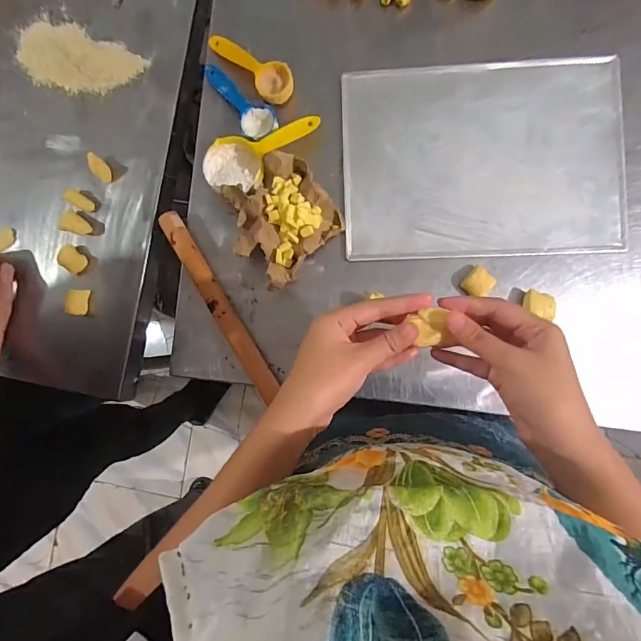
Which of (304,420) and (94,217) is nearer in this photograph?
(304,420)

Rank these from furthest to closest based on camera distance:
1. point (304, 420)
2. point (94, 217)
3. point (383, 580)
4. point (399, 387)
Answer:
point (94, 217), point (399, 387), point (304, 420), point (383, 580)

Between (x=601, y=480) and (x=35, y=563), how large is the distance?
5.336ft

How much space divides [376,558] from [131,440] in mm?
916

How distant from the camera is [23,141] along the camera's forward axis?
24.16 inches

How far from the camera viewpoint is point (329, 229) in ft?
1.781

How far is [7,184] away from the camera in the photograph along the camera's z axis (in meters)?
0.614

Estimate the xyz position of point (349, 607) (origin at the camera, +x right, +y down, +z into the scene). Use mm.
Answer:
(11, 110, 161)

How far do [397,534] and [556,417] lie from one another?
0.158 metres

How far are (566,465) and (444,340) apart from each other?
0.396 feet

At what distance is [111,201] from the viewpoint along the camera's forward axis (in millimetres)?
599

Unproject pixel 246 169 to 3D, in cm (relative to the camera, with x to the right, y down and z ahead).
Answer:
(-9.7, -19.7, 54.5)

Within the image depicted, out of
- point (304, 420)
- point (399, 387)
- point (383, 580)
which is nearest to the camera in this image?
point (383, 580)

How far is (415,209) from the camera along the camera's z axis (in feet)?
1.806

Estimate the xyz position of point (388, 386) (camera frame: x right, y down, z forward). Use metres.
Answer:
(0.089, 0.087, 0.547)

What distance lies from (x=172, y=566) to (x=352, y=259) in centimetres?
42.0

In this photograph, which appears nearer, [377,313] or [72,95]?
[377,313]

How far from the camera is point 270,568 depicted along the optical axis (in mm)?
184

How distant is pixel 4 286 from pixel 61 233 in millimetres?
104

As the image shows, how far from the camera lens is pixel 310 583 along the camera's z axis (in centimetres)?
17.0

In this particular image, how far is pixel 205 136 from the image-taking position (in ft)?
1.861

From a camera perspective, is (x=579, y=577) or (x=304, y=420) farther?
(x=304, y=420)

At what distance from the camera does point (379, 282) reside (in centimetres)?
55.0
